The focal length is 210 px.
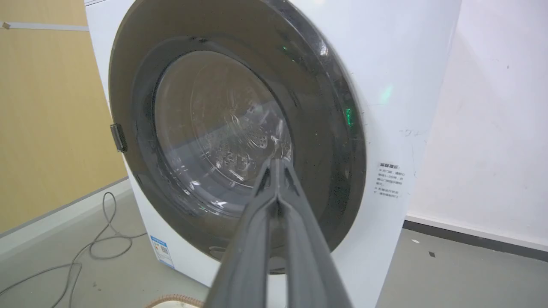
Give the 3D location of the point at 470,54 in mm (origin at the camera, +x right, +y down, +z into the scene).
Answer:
(531, -267, 540)

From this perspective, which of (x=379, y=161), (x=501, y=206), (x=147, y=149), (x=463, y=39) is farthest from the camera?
(x=501, y=206)

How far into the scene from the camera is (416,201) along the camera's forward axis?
75.0 cm

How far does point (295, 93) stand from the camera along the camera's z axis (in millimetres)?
238

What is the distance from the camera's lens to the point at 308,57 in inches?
8.05

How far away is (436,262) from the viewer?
674 mm

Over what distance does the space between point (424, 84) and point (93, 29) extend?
0.578m

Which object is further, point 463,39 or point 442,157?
point 442,157

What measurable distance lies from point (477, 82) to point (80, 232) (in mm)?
1478

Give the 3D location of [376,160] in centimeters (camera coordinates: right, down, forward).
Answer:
(13.0, 1.0, 26.3)

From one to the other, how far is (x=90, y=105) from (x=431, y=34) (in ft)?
3.855

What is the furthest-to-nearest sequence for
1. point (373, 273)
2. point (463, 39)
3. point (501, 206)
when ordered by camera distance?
point (501, 206) > point (463, 39) > point (373, 273)

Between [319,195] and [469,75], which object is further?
[469,75]

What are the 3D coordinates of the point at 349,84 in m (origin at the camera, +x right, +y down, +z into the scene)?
(0.075, -0.067, 0.206)

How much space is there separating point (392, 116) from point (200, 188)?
1.295ft

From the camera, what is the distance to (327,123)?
0.750ft

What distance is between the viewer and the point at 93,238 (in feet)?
2.642

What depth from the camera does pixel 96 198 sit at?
976mm

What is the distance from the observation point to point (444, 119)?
62.3 centimetres

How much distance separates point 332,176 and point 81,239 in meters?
1.036

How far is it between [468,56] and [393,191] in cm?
55.9

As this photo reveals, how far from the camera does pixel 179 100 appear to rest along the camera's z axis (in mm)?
404
